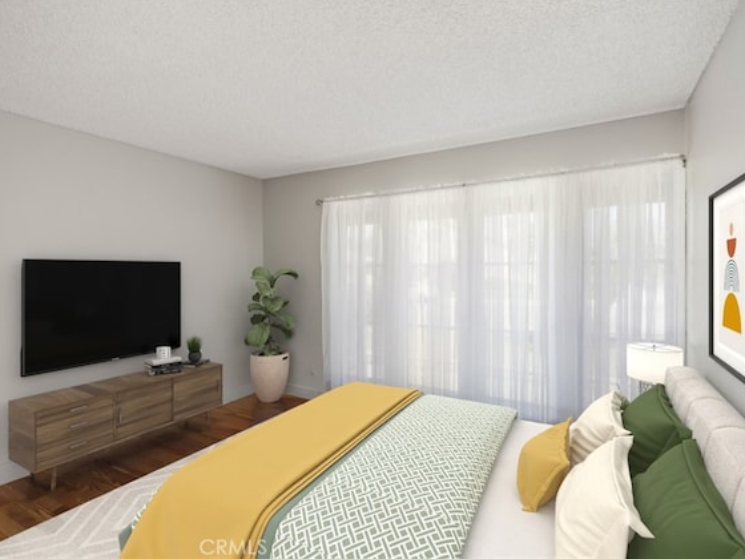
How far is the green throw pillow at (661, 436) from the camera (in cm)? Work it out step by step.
Edge pixels: (629, 468), (691, 431)
Real size ~ 29.6 cm
Size in pixels = sqrt((691 - 629)**2 + (468 - 431)**2) = 72 px
Focal length ~ 380 px
Depth = focal length * real size / size in pixels = 380 * 29.6 / 72 = 156.2 cm
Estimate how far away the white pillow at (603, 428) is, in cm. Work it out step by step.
Edge pixels: (616, 391), (571, 466)
Real size ~ 41.0 cm
Size in pixels = sqrt((616 - 571)**2 + (466 - 391)**2) = 87 px
Depth = focal length * real size / size in pixels = 380 * 41.0 / 87 = 179.1 cm
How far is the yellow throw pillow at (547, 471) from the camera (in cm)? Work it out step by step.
Edge pixels: (571, 418), (524, 510)
Real size ~ 43.6 cm
Size in pixels = sqrt((571 - 524)**2 + (510 - 418)**2) = 103 px
Depth = focal length * real size / size in pixels = 380 * 43.6 / 103 = 160.9 cm
